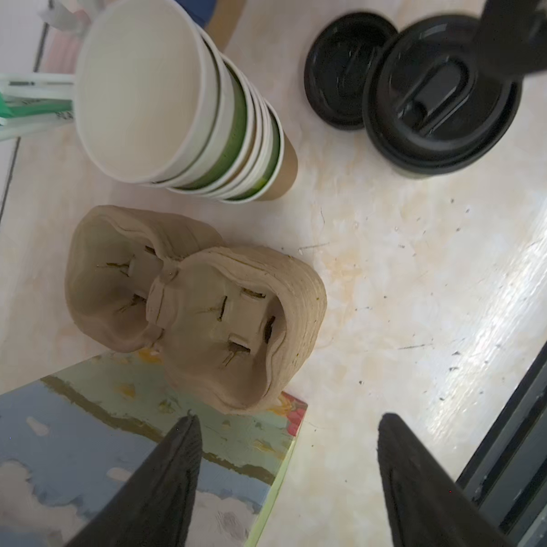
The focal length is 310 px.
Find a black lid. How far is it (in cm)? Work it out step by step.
Pixel: (440, 110)
Opposite edges: (395, 37), (478, 158)
Size in the image = sqrt((478 - 395)^2 + (158 - 37)^2) = 147 px
Actual size: about 8.6 cm
Distance from the camera = focal length * actual size / size in the image = 310 * 8.6 / 147 = 18.1 cm
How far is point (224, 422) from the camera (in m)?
0.280
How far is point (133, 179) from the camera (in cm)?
16.0
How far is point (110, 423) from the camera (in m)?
0.244
